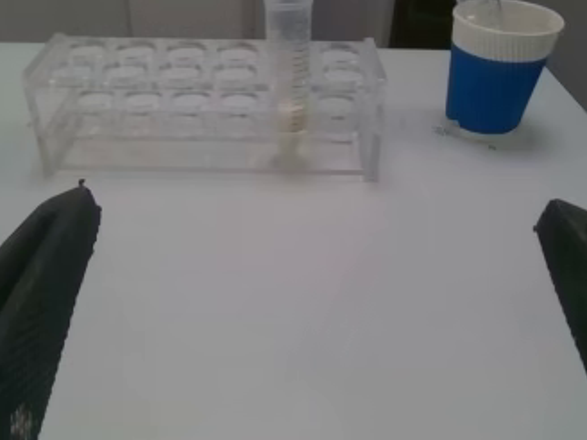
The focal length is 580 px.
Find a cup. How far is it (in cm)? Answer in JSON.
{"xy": [507, 29], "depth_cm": 43.4}
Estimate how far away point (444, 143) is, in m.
0.46
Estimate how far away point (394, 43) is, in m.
2.41
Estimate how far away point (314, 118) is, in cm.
40.4
